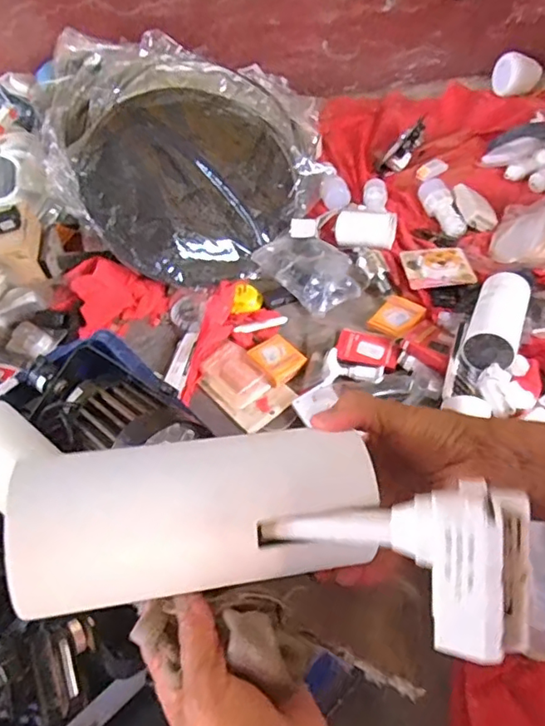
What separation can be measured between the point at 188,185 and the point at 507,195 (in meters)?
0.71

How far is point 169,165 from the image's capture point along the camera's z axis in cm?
111.3

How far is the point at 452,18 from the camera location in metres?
1.35

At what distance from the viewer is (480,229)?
1.12 m

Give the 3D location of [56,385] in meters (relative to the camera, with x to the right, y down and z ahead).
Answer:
(-0.247, 0.025, 0.642)

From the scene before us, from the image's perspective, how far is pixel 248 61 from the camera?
143.3cm

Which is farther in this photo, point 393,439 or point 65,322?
point 65,322

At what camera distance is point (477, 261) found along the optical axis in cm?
109.1

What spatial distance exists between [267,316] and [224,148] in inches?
15.05

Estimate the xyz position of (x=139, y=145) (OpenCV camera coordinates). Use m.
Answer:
(-0.259, -0.424, 1.099)

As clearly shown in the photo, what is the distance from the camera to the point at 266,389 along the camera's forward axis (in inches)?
38.03

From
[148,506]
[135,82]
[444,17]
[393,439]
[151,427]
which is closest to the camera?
[148,506]

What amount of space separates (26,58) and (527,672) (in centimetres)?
170.3

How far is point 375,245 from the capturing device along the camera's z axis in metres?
1.14

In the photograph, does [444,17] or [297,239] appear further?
[444,17]

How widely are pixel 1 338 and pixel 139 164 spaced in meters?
0.43

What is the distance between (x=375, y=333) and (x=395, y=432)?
0.70 meters

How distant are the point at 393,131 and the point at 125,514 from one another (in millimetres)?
1291

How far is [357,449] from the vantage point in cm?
29.7

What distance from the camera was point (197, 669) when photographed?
26.1 cm

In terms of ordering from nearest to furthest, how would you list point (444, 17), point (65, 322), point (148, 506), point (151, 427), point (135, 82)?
point (148, 506) → point (151, 427) → point (65, 322) → point (135, 82) → point (444, 17)

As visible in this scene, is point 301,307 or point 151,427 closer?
point 151,427

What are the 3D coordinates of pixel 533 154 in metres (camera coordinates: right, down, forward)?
(0.572, -0.458, 1.233)
